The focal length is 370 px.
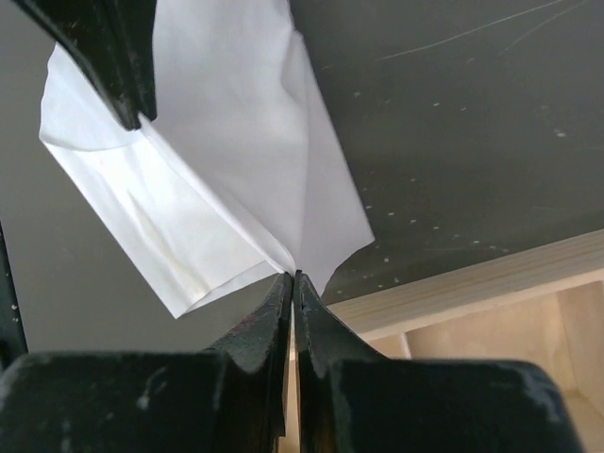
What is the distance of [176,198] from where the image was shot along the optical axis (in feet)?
0.808

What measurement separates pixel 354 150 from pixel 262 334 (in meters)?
0.171

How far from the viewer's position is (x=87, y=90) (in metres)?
0.234

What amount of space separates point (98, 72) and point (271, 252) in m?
0.083

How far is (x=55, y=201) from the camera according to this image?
252 mm

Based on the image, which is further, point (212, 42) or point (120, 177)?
point (120, 177)

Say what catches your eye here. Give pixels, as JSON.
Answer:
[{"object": "underwear", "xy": [236, 161]}]

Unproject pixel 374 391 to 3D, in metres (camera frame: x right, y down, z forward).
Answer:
(0.006, 0.014, 0.032)

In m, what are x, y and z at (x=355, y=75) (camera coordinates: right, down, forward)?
(0.032, -0.093, 0.223)

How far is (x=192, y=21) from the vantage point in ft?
0.643

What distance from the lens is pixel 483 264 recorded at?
239 millimetres

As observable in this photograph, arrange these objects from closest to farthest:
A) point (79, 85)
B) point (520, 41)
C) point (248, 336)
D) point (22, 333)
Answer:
1. point (248, 336)
2. point (520, 41)
3. point (79, 85)
4. point (22, 333)

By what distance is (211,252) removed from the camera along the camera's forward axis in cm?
25.3

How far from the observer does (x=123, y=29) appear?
9.5 centimetres

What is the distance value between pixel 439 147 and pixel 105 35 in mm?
192

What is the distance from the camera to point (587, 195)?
0.229m

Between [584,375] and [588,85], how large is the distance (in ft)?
0.591
